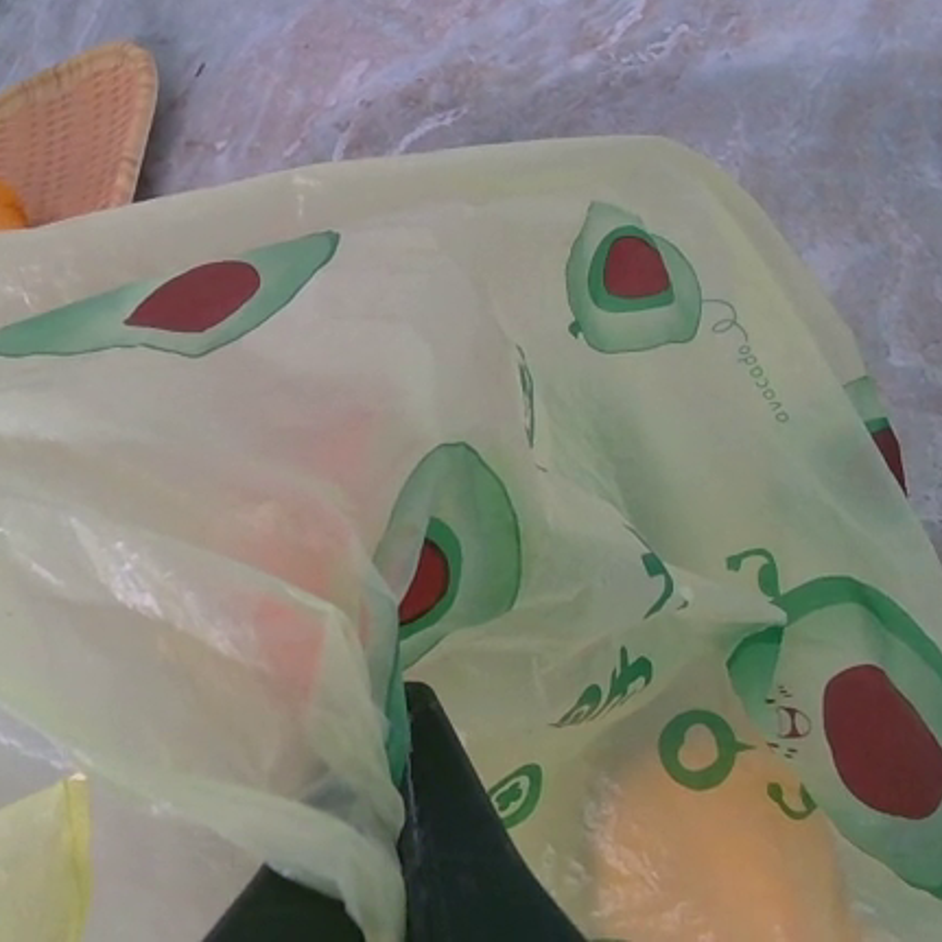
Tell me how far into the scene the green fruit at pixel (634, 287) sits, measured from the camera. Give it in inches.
about 7 in
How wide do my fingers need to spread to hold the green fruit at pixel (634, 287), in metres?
about 0.03 m
